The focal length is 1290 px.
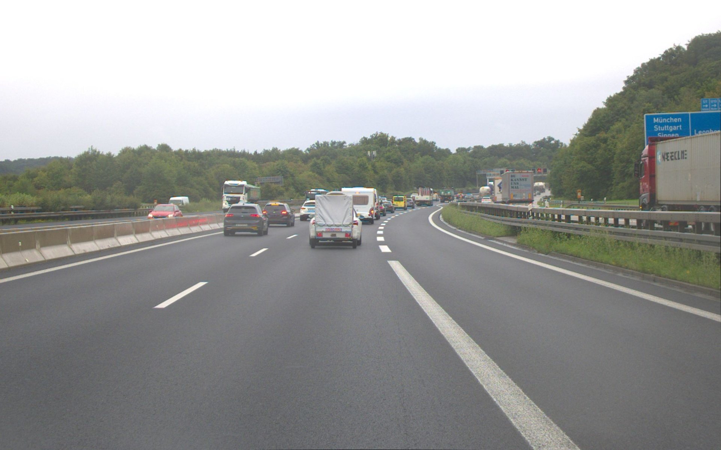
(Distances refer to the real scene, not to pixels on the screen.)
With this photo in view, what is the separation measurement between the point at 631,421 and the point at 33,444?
411 centimetres

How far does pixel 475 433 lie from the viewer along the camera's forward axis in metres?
8.52

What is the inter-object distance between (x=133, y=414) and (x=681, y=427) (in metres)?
3.86

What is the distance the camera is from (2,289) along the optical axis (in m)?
22.3

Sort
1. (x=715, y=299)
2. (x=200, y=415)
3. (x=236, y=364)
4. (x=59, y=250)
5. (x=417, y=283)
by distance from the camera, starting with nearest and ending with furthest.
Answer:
(x=200, y=415) < (x=236, y=364) < (x=715, y=299) < (x=417, y=283) < (x=59, y=250)

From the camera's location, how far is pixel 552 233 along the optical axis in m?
43.7

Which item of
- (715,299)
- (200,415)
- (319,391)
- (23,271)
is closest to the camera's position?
(200,415)

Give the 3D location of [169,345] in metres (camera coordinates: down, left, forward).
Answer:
(1.35, 2.04, 13.92)

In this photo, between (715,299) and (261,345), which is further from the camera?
(715,299)

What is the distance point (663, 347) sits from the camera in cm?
1359

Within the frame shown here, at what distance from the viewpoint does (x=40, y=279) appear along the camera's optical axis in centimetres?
2473

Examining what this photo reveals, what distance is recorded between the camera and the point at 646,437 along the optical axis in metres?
8.49

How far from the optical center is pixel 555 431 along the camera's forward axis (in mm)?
8597

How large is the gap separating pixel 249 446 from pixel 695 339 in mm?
8012

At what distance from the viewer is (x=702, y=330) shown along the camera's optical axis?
50.7 feet

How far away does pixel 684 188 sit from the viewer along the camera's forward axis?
51.2 meters

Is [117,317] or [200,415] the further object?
[117,317]

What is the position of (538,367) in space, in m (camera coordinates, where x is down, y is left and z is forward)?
(1.37, -1.69, 12.08)

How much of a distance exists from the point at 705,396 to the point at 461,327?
578cm

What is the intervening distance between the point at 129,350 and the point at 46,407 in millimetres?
3433

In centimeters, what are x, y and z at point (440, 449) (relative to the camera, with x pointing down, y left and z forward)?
(142, -51, 802)

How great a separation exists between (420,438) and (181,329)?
732 cm

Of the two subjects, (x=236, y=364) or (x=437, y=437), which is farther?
(x=236, y=364)
